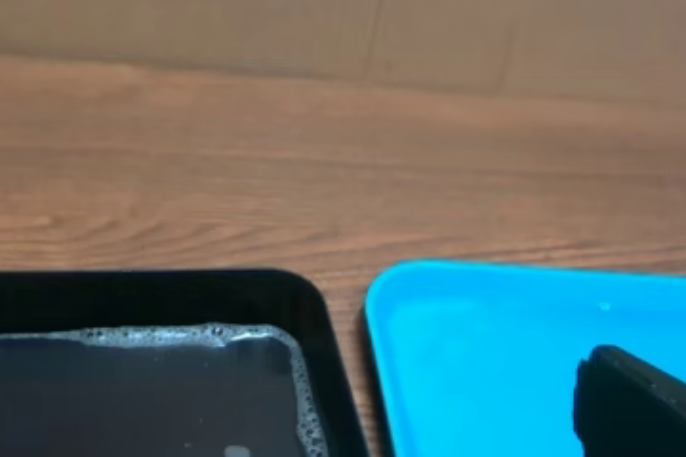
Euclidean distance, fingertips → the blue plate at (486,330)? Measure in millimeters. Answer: 281 millimeters
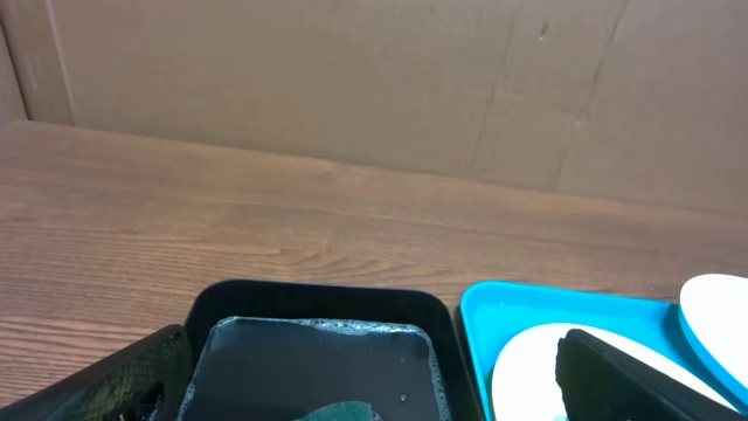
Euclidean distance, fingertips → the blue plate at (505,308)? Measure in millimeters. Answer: 300 millimeters
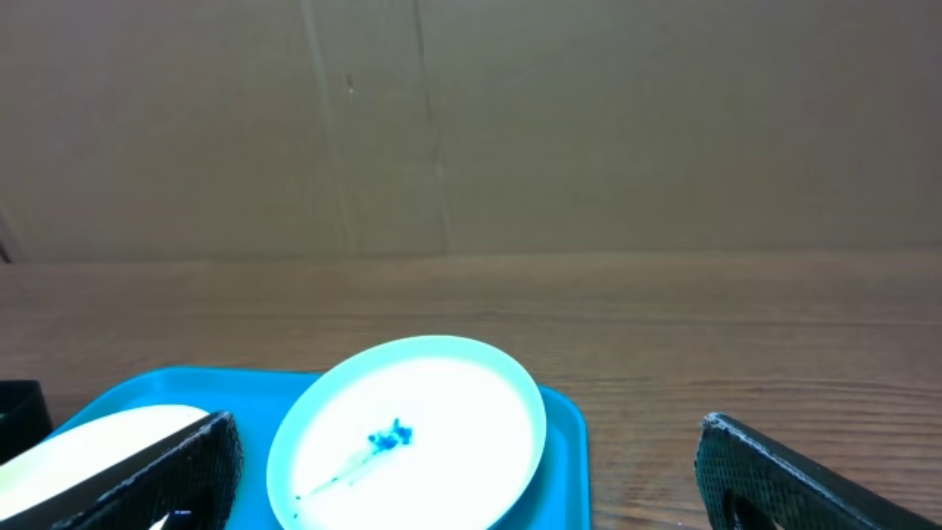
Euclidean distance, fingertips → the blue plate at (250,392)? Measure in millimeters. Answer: 383 millimeters
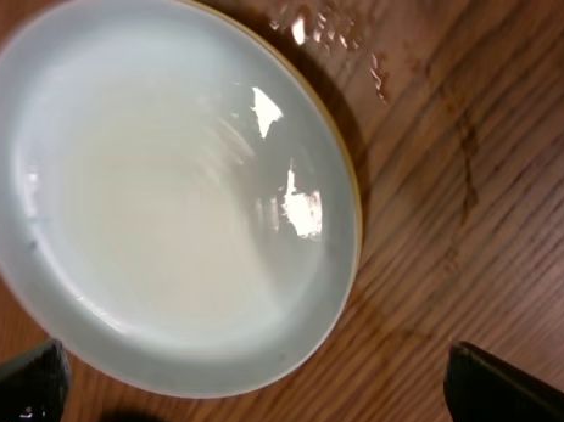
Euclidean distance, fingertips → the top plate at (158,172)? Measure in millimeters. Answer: 125 millimeters
